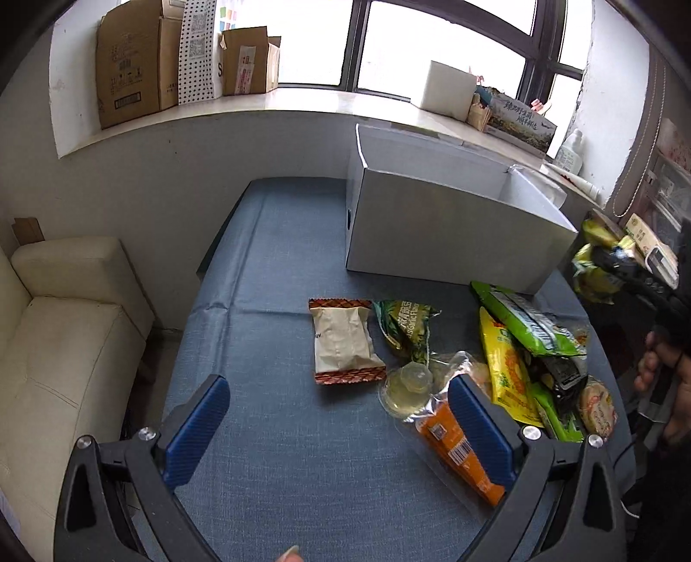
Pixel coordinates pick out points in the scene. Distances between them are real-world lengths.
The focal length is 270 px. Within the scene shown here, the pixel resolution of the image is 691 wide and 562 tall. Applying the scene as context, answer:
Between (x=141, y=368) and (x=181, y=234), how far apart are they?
0.47 m

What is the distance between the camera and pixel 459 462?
0.480ft

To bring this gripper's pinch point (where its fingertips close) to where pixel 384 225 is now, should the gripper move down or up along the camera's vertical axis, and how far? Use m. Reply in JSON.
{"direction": "up", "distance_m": 0.107}

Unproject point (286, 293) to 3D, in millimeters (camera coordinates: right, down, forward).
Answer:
(-55, -6, 262)

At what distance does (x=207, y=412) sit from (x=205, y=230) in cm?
52.5

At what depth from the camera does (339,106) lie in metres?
0.41

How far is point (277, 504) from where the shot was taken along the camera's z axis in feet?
0.46

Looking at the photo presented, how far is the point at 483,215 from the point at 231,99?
2.010ft

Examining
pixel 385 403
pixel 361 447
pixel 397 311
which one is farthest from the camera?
pixel 397 311

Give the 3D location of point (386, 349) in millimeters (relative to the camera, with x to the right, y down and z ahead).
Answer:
(41, 45, 235)

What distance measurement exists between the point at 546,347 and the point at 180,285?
0.77 m

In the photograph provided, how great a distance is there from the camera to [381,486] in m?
0.16

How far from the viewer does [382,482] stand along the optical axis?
0.16 meters

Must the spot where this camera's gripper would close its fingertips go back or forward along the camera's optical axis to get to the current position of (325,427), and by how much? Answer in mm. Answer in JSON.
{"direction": "forward", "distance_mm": 52}

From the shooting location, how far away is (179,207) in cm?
45.9

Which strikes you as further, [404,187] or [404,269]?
[404,269]

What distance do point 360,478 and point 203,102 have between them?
77.4 cm

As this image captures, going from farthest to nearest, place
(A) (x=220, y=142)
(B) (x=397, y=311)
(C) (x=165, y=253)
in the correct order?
(C) (x=165, y=253) → (A) (x=220, y=142) → (B) (x=397, y=311)

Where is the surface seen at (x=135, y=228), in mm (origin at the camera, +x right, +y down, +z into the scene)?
(-488, -168, 477)

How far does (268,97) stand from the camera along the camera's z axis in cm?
46.3

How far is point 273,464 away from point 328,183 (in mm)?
425

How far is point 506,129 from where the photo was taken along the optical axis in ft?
1.92

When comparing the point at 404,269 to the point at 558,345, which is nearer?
the point at 558,345

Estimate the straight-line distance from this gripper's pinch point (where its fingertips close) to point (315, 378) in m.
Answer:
0.07

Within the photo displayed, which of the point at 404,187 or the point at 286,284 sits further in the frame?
the point at 286,284

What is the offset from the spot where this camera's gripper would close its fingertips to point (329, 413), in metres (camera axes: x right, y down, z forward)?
(-0.008, 0.053, 0.060)

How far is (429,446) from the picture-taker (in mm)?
179
